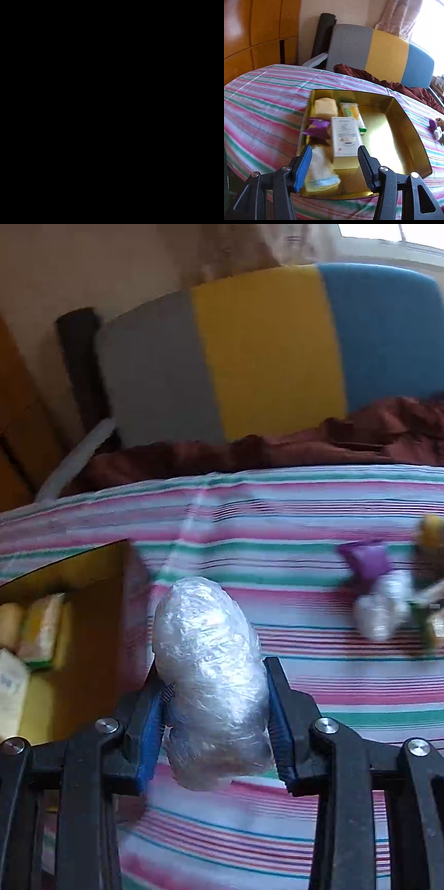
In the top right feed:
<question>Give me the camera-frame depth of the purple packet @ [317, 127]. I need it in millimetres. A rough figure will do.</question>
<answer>Roughly 228 mm.</answer>
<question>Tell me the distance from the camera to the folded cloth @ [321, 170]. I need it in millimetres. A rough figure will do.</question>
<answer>Roughly 148 mm.</answer>
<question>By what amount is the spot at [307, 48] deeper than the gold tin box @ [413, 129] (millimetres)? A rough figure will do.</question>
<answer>Roughly 991 mm.</answer>
